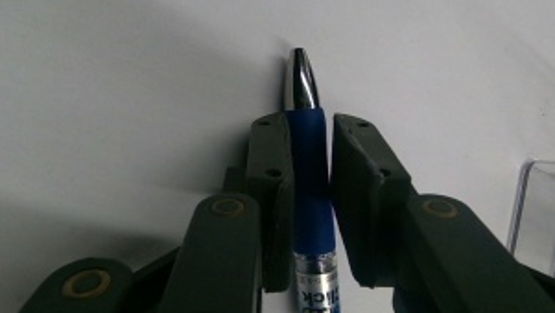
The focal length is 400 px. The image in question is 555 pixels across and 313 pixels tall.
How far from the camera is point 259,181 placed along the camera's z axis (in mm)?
74

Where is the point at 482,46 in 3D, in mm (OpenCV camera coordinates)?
(83, -44, 158)

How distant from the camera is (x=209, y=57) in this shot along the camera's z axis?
0.101m

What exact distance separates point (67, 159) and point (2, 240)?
0.020 metres

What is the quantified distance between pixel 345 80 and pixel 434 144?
4.7 cm

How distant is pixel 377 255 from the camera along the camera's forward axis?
0.080m

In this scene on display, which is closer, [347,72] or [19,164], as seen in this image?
[19,164]

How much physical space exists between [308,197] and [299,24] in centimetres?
5.1

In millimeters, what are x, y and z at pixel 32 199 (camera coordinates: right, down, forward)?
(-51, 9, 84)

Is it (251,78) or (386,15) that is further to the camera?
(386,15)

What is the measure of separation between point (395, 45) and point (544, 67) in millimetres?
99

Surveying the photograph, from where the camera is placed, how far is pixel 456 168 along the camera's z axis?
6.07 inches

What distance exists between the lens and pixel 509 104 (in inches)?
6.70

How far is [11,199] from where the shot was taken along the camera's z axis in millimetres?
82

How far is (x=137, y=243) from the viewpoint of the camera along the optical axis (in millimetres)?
95

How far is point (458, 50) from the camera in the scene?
15.0 centimetres

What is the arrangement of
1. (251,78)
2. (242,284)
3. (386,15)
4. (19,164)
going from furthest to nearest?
(386,15), (251,78), (19,164), (242,284)

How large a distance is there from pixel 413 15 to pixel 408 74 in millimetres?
21

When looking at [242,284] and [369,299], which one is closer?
[242,284]

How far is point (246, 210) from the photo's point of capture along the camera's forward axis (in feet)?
0.224

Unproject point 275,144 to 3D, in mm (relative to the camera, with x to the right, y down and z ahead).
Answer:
(0, -3, 85)

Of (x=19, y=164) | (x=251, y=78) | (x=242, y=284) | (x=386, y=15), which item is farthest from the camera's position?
(x=386, y=15)
